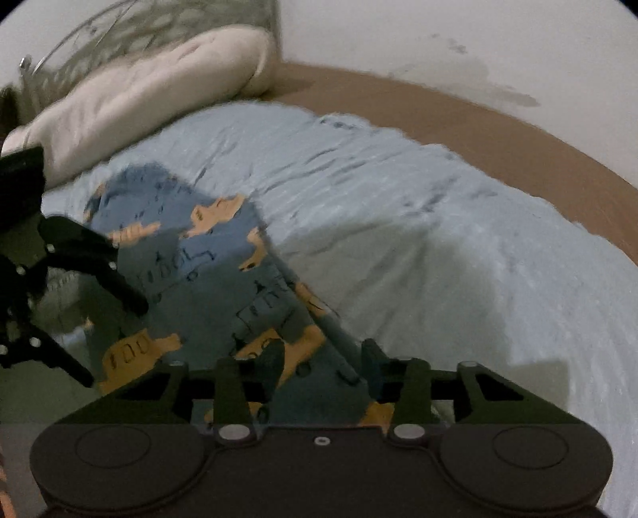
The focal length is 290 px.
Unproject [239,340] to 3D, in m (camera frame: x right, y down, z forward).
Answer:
(-0.061, 0.048, 0.209)

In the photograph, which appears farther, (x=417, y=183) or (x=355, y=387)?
(x=417, y=183)

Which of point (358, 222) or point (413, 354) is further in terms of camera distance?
point (358, 222)

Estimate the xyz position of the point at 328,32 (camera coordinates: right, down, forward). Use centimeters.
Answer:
(3.2, -126.1, 118.5)

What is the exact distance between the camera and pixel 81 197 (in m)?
0.43

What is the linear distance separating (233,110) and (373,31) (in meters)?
0.93

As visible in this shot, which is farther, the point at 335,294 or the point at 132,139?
the point at 132,139

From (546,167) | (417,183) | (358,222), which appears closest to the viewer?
(358,222)

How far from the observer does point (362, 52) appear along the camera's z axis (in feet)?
3.74

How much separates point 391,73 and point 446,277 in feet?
4.21

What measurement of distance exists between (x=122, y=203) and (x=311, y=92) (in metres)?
0.83

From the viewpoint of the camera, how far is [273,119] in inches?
21.66

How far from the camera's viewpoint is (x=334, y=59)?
1.28 metres

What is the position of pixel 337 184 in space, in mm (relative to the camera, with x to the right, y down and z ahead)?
(17, -108, 347)

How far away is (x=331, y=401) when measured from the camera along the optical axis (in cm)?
17.5

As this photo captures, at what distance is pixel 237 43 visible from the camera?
0.69 meters

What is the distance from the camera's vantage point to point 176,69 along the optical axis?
59.0 cm

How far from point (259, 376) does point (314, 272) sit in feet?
0.53

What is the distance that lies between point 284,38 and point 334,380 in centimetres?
196.7

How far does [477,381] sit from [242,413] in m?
0.07

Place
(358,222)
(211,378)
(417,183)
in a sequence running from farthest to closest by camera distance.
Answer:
(417,183) > (358,222) > (211,378)

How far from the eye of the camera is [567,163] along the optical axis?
581 millimetres

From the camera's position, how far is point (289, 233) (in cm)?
29.0
